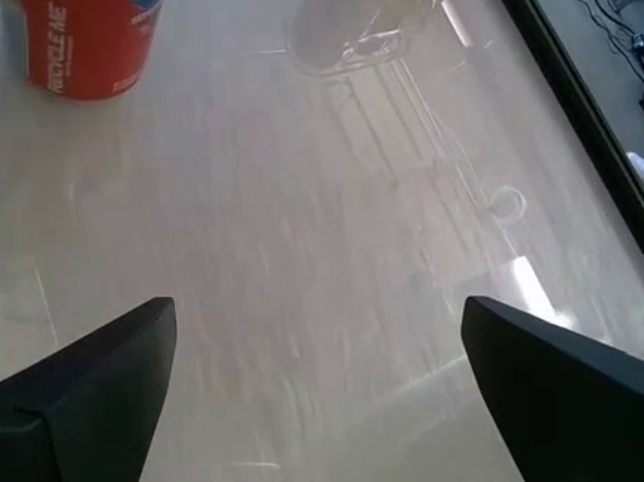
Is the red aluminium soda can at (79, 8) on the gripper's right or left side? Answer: left
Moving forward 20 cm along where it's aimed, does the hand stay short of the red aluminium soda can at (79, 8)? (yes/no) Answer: no
